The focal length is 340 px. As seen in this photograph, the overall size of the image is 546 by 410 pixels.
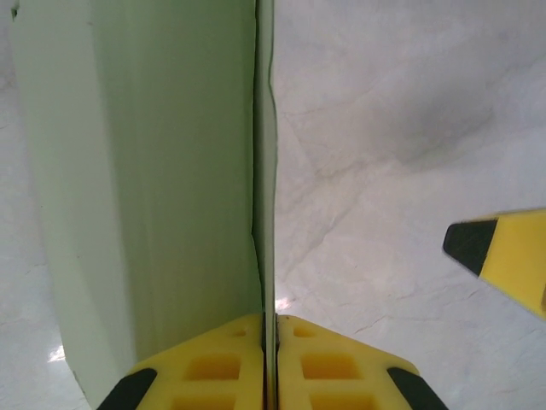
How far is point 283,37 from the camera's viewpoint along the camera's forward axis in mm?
178

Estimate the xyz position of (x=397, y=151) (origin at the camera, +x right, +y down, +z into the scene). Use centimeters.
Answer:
(8.6, -3.6, 22.4)

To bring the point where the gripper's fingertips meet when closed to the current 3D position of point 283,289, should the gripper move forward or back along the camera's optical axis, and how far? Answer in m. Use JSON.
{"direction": "forward", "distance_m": 0.122}

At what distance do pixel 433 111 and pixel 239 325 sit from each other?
212 mm

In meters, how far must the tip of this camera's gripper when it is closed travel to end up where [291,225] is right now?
0.12

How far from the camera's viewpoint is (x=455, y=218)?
0.26 metres

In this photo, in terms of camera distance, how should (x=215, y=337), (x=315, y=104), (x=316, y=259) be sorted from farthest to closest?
(x=316, y=259), (x=315, y=104), (x=215, y=337)

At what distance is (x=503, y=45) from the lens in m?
0.24

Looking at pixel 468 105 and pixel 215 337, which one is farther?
pixel 468 105

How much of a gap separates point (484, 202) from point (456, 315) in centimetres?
10.1

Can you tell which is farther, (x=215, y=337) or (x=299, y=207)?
(x=299, y=207)

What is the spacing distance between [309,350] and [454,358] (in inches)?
11.82

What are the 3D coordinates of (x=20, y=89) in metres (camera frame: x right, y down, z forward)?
(-0.106, -0.050, 0.142)

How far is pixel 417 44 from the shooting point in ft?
0.69

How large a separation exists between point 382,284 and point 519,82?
186 millimetres

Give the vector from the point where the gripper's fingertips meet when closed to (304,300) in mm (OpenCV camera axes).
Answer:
(24, 27, 130)

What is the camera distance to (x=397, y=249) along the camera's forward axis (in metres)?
0.24

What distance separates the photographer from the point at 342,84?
0.20m

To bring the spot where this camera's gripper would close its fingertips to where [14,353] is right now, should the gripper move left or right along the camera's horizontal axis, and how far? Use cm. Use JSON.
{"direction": "left", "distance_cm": 12.7}

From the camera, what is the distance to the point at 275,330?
0.07 metres

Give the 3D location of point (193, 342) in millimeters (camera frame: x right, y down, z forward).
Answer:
(-16, 29, 71)

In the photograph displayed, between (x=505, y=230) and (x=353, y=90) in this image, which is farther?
(x=353, y=90)

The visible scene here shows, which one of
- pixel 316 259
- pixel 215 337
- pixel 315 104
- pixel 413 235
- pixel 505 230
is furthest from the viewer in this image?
pixel 413 235

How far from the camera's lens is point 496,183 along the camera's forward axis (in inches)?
10.53

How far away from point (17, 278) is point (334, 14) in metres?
0.21

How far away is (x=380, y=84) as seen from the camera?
20.7cm
